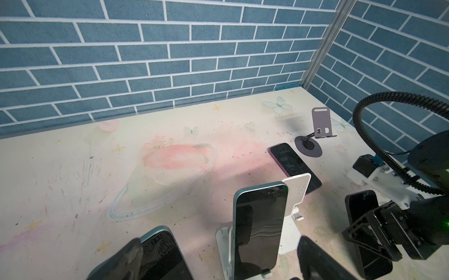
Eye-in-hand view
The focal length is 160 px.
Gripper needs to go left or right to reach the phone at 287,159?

The answer is right.

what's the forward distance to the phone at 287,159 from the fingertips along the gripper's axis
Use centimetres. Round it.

33 centimetres in the pointing direction.

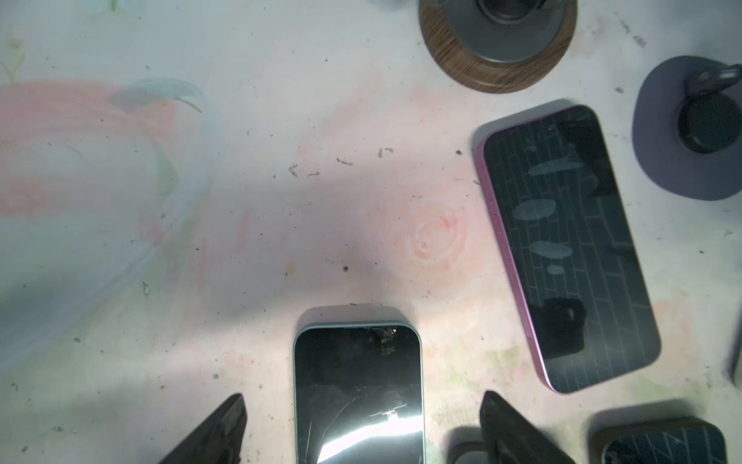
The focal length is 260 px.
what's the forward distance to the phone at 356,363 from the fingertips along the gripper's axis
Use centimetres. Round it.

4 centimetres in the pointing direction.

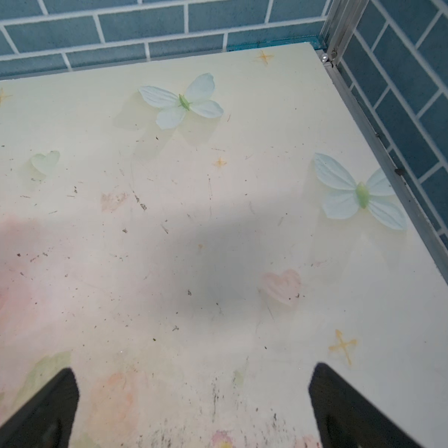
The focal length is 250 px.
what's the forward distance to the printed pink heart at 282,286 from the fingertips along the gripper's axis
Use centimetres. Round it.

13 centimetres in the pointing direction.

